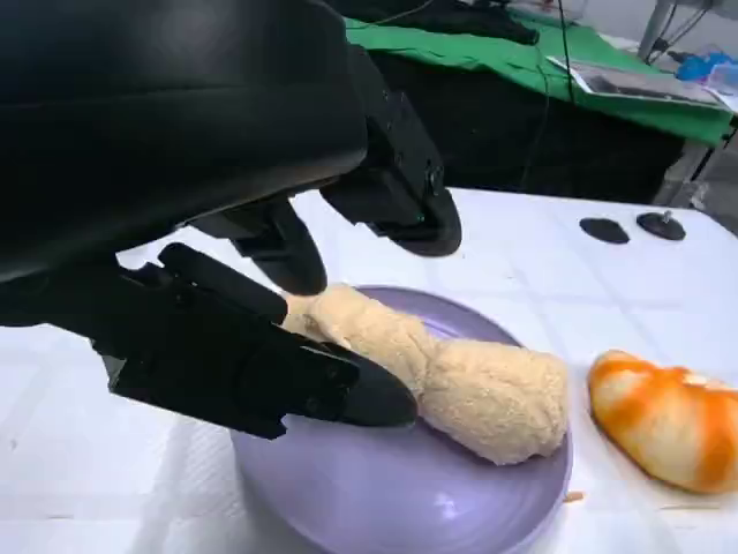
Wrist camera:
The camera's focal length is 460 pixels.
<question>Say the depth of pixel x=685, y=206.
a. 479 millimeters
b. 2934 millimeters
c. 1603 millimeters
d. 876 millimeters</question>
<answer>d</answer>
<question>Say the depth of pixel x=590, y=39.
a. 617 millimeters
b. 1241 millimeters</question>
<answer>b</answer>
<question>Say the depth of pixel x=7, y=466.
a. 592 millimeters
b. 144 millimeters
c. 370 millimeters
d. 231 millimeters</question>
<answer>d</answer>
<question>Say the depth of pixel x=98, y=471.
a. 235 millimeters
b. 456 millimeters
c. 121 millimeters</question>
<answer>a</answer>
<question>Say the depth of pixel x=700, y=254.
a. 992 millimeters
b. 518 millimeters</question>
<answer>b</answer>
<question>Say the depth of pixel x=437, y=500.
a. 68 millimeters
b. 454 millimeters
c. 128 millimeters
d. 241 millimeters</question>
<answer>d</answer>
